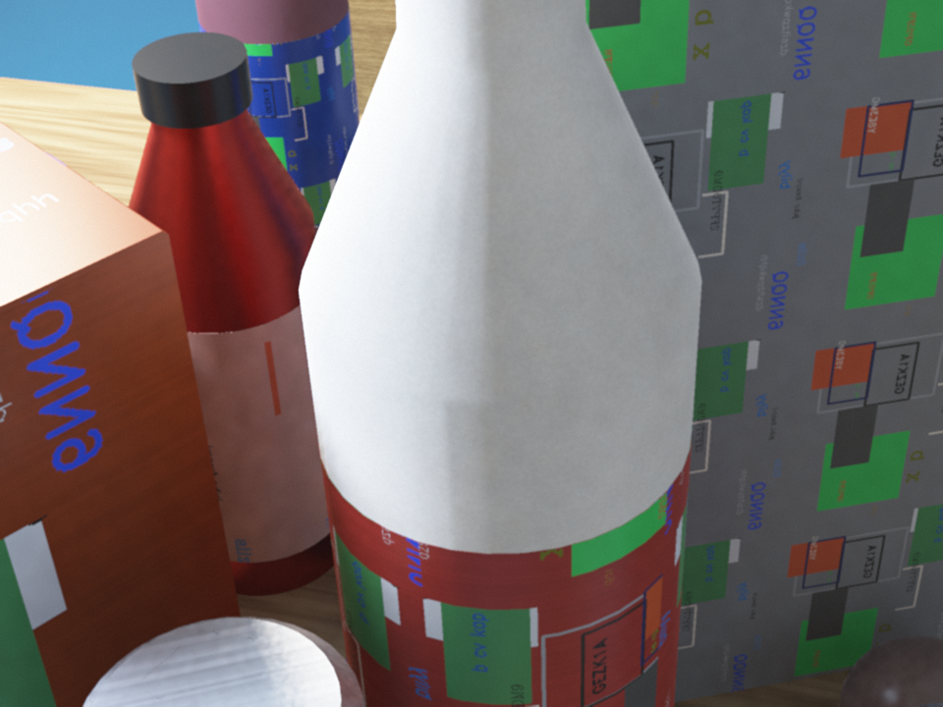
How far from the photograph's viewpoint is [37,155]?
31.1cm

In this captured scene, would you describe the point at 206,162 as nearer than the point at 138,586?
No

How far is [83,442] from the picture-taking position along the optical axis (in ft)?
0.964

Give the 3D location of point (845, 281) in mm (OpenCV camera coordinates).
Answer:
(88, -17, 356)

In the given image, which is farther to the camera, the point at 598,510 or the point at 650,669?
the point at 650,669

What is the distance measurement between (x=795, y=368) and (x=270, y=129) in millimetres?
288

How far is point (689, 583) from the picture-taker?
16.06 inches

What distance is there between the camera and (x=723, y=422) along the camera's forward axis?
37.5 cm

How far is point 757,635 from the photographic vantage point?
0.427 metres

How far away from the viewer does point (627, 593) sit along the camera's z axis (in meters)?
0.295

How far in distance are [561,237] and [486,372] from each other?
1.03 inches

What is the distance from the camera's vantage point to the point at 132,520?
0.312m

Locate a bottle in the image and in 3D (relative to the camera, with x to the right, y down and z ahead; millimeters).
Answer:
[238, 301], at (-64, -14, 411)

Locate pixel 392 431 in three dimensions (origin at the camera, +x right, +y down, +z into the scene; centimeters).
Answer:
(-1.4, 1.4, 26.7)

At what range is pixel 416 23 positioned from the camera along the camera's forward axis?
0.801ft

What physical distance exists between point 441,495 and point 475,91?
0.074 m

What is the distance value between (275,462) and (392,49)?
213 mm

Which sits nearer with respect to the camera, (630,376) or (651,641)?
(630,376)
